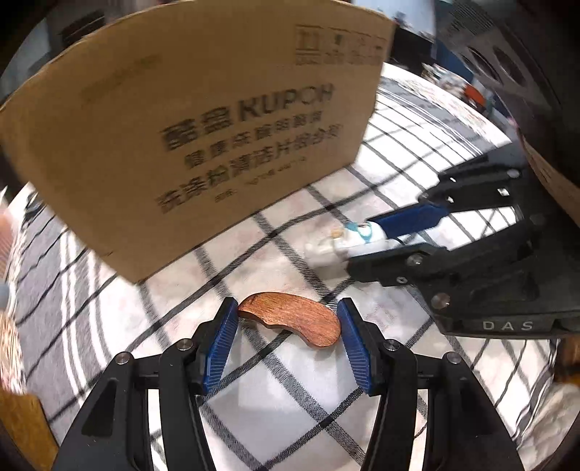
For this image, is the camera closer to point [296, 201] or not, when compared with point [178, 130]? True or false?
False

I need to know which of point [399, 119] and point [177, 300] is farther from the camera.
Point [399, 119]

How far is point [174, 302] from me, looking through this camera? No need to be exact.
132 mm

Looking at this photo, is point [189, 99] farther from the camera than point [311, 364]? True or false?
False

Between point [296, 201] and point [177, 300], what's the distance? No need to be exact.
117 mm

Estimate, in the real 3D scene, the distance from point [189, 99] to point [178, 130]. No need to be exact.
15 mm

